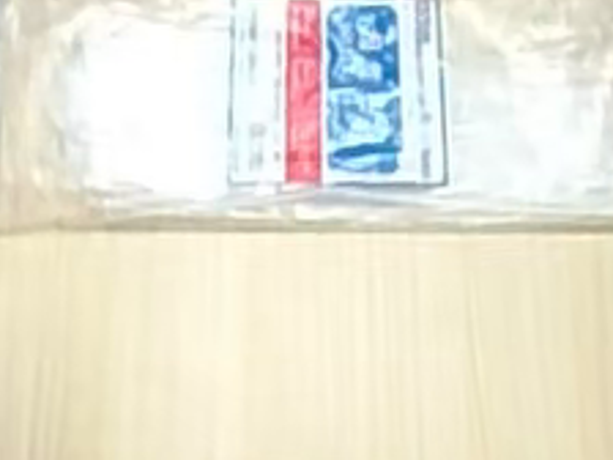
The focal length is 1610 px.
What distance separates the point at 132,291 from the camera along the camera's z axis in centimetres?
83.8

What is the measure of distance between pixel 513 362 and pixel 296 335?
11.1 cm

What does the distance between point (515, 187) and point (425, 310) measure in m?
0.084

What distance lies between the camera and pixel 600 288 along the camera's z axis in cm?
84.2

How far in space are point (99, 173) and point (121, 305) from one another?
0.076 metres

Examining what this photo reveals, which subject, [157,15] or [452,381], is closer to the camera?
[452,381]

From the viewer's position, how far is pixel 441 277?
84.4 centimetres

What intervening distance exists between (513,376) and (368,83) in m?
0.179

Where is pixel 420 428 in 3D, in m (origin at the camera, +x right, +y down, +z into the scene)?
(0.057, 0.099, 0.808)

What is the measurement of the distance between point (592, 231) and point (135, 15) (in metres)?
0.282

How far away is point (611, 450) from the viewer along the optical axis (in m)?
0.804

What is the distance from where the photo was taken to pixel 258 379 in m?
0.817

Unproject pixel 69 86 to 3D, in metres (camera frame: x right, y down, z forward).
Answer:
(-0.129, -0.078, 0.874)

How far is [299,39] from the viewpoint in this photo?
0.890 m

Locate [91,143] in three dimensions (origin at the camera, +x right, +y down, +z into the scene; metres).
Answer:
(-0.116, -0.046, 0.865)

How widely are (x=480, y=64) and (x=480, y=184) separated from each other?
7.4 cm

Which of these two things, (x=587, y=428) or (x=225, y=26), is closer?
(x=587, y=428)

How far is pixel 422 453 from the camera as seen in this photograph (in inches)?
31.53

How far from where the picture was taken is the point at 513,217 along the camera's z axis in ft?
2.806

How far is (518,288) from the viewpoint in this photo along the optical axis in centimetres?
84.2
